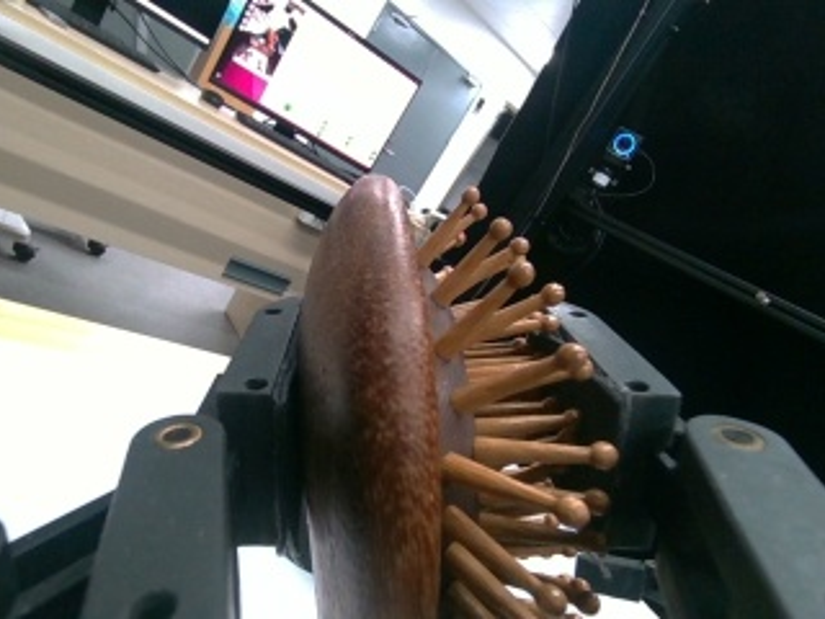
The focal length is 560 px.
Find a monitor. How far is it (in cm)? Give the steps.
Pixel: (295, 68)
Edges: (220, 30), (401, 117)
Span in pixels = √((401 − 220)² + (117 − 30)²) = 201 px
Real span ≈ 63.5 cm
Distance from the camera = focal length × real span ÷ span in pixels = 560 × 63.5 ÷ 201 = 176.9 cm
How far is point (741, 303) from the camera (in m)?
1.217
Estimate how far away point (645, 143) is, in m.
1.482
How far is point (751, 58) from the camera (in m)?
1.292
